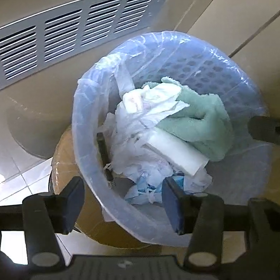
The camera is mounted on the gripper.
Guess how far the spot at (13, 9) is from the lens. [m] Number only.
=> 0.132
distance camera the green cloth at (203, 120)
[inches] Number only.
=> 12.5
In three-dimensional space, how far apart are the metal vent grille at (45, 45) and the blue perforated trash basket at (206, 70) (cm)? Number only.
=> 22.0
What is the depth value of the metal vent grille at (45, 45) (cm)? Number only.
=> 19.1
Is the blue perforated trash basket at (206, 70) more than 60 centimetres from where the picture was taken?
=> Nope
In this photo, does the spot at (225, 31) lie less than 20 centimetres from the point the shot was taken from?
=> Nope
